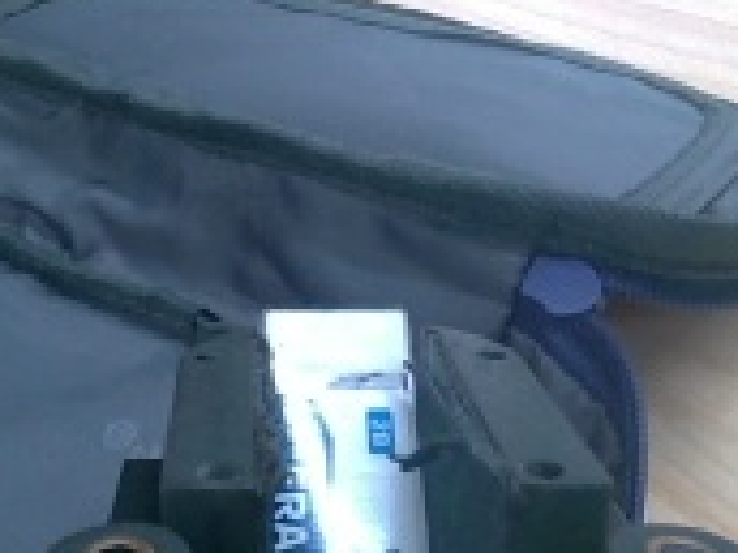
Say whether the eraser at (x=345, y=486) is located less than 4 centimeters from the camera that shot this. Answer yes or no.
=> No
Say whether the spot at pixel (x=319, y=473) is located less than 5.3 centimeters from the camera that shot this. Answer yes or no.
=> No
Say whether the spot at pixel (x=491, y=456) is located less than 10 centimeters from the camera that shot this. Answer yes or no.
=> Yes
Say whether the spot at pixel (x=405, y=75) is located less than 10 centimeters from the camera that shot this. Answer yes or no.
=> No
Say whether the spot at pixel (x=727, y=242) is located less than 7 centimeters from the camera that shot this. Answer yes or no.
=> No
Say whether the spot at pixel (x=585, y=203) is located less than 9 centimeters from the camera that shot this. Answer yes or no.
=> No
